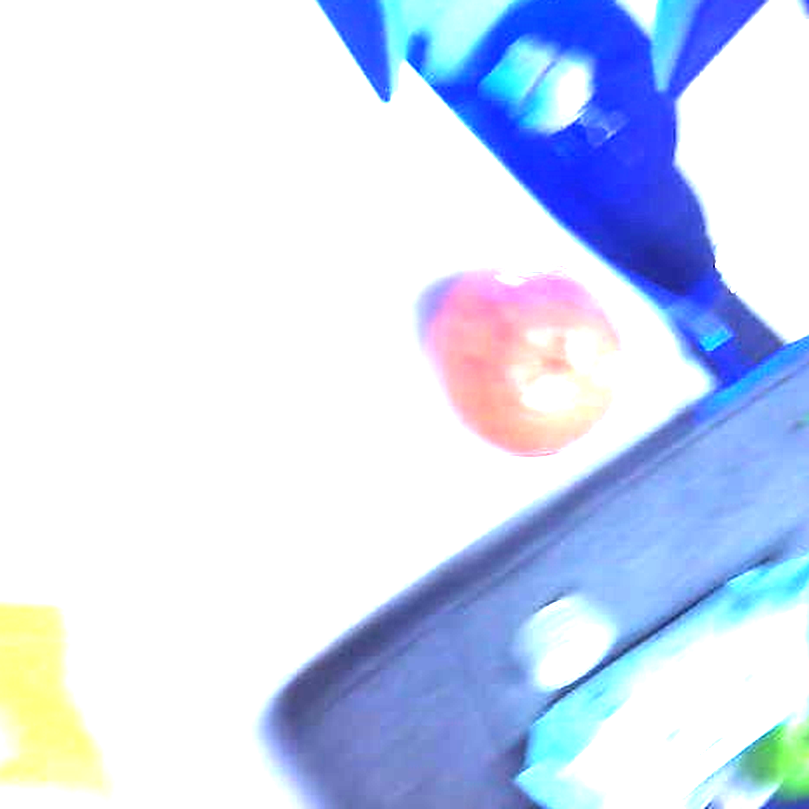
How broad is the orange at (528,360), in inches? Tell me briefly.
Best guess: 2.9 inches.
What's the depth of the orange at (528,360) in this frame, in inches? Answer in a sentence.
That's 11.1 inches.
